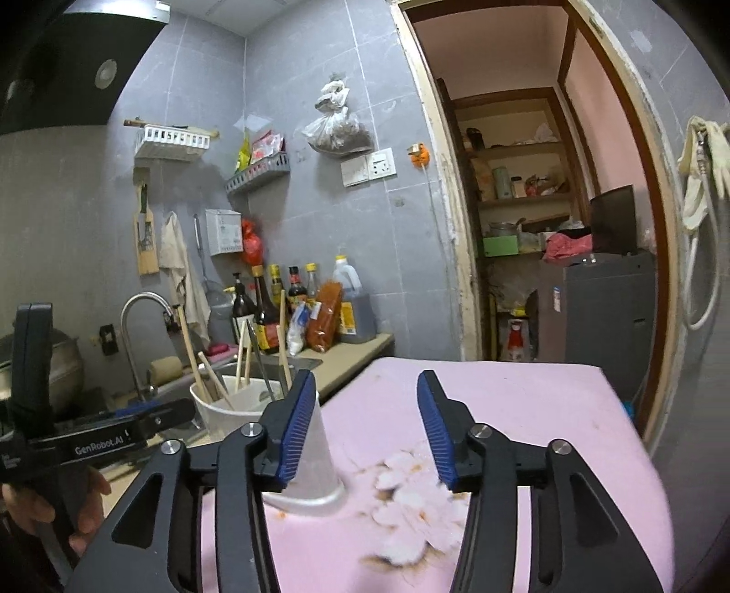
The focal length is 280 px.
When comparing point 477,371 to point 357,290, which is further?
point 357,290

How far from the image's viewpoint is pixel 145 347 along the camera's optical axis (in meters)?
0.639

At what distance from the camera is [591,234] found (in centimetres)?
113.9

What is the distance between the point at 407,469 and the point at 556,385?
0.278 metres

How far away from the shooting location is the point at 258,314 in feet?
2.641

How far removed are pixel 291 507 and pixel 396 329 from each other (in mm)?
649

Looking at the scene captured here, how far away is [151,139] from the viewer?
0.525 metres

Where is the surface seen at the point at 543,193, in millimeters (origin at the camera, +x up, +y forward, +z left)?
(764, 1517, -1240)

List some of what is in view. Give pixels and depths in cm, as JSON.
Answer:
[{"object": "doorway", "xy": [539, 219], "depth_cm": 155.7}, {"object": "pink table", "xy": [525, 411], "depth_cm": 32.3}]

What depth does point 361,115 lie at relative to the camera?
732mm

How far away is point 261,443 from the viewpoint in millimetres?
73

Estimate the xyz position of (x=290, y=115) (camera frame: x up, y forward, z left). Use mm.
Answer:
(701, 844, 266)

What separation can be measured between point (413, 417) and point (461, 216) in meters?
0.542

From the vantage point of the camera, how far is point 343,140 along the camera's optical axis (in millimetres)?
700

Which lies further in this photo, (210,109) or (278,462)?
(210,109)

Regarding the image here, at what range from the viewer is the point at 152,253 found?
662 mm

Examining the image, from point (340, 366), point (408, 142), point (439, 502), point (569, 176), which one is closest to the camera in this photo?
point (439, 502)

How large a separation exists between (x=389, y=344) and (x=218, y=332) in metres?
0.573
